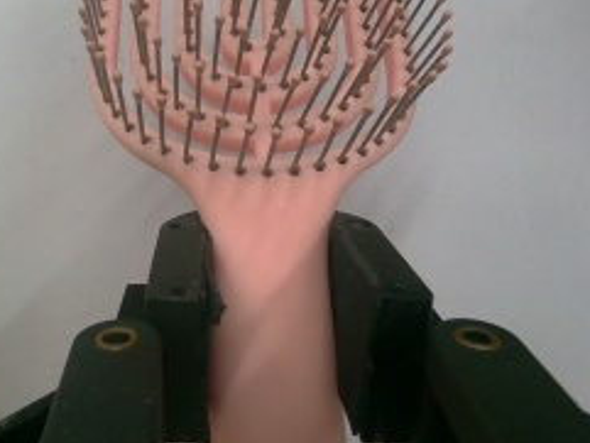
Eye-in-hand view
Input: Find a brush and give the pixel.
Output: x=268, y=113
